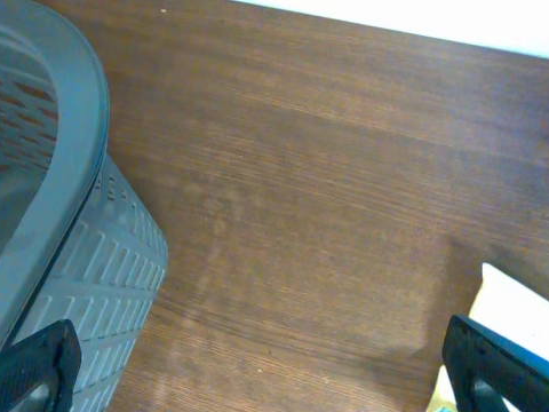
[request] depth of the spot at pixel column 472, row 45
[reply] Approx. 0.486 meters
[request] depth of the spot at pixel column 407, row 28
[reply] Approx. 0.493 meters
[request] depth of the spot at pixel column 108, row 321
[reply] Approx. 0.260 meters
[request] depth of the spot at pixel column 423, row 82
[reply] Approx. 0.472 meters
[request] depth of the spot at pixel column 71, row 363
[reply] Approx. 0.090 meters
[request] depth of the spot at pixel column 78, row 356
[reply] Approx. 0.095 meters
